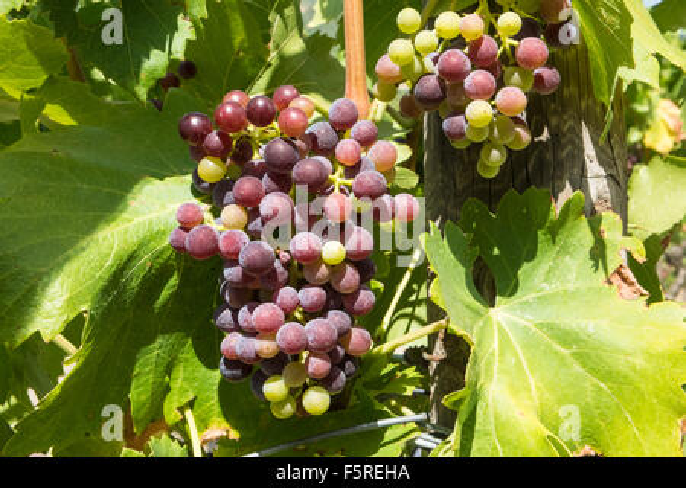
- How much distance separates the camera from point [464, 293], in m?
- Its depth is about 0.596 m.
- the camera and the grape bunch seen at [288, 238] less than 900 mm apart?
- yes
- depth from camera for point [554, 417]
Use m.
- Around 0.573 m.
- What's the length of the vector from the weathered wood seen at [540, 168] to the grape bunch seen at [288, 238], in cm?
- Somewhere around 15.2 cm.
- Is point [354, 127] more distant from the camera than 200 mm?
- yes
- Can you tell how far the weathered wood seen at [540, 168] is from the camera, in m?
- Roughly 0.611 m from the viewpoint.
